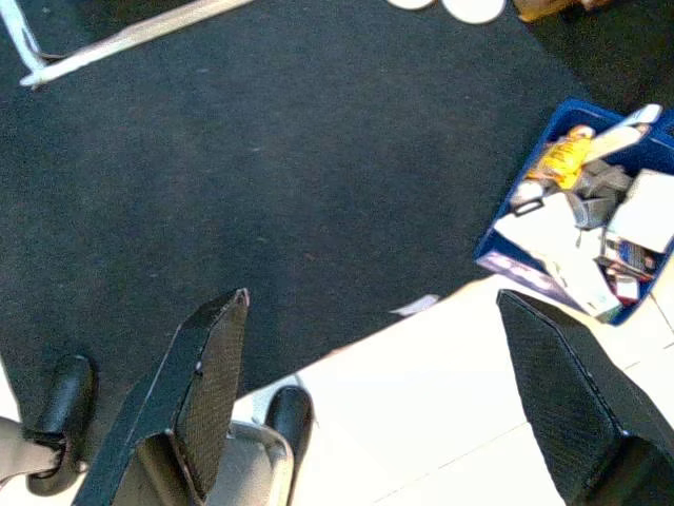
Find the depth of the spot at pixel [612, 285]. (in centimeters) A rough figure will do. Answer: 64 cm
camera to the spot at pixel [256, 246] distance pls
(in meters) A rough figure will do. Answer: 0.70 m
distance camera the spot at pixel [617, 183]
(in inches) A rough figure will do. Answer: 25 in
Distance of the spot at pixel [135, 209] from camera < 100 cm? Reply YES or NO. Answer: YES
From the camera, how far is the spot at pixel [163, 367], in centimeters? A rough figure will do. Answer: 8 cm
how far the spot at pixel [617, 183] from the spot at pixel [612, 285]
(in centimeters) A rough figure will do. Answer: 15 cm
